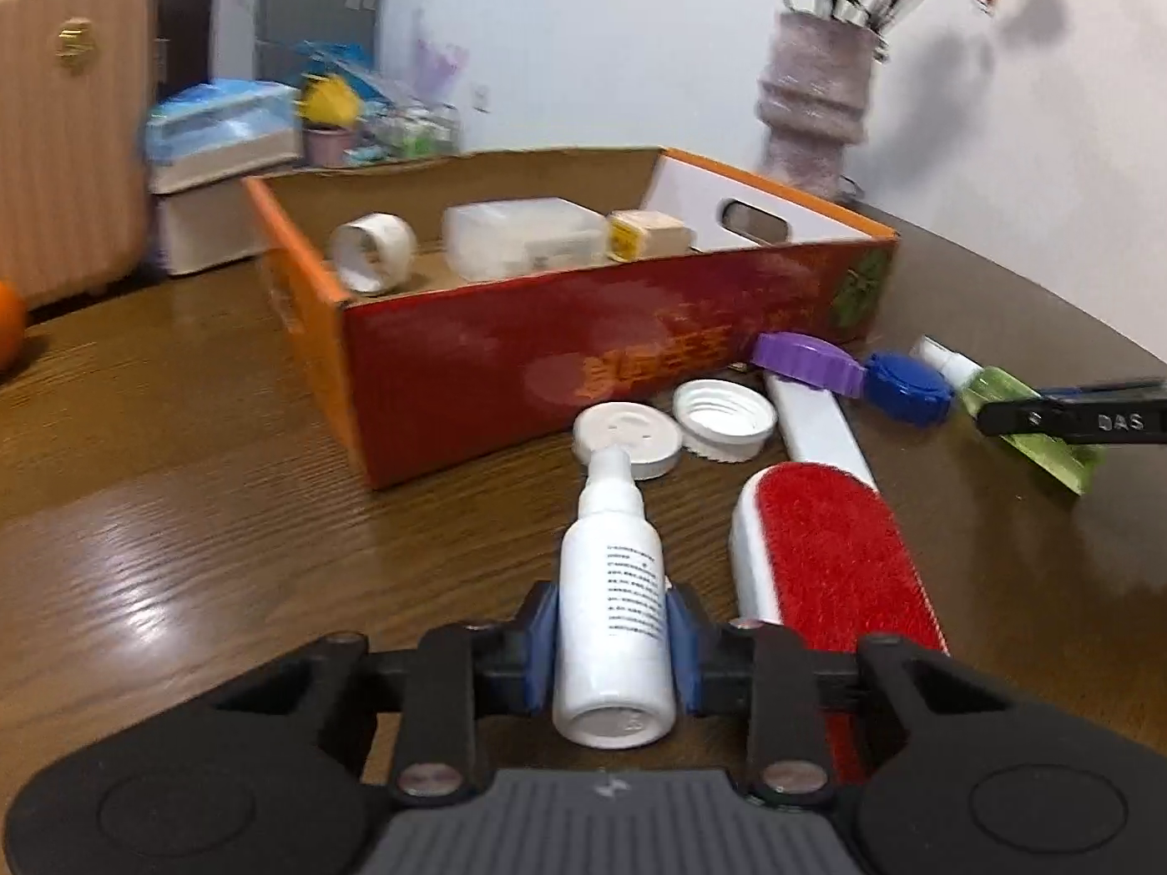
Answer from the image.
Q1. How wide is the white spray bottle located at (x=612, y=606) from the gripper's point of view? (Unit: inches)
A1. 1.0

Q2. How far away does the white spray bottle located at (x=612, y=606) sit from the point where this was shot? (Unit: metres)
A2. 0.132

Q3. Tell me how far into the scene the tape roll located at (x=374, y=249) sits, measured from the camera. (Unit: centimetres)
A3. 32.0

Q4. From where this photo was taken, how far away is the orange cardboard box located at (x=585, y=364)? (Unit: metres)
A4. 0.237

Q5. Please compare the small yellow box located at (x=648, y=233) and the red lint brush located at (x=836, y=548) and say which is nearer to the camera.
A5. red lint brush

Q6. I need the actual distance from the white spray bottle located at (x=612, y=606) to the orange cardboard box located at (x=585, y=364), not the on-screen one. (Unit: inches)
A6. 4.9

